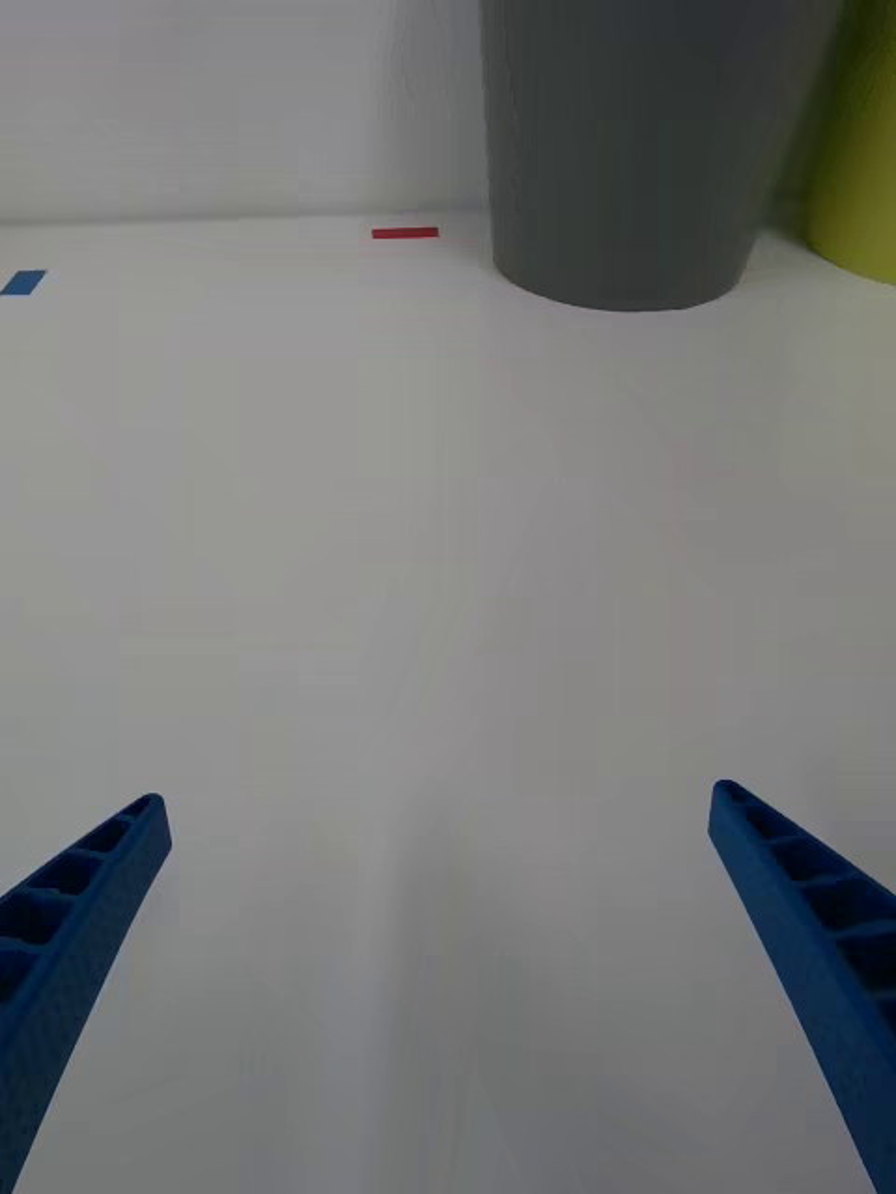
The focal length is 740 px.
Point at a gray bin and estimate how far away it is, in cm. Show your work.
Position in the image: (616, 155)
Opposite edges: (490, 154), (781, 154)
Size in the image = 781 - 490 = 291 px
Actual size ≈ 15.3 cm
Distance from the camera = focal length * actual size / size in the image = 740 * 15.3 / 291 = 38.9 cm
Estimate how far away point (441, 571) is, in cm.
26.6
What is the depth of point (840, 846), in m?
0.19
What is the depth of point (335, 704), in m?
0.23
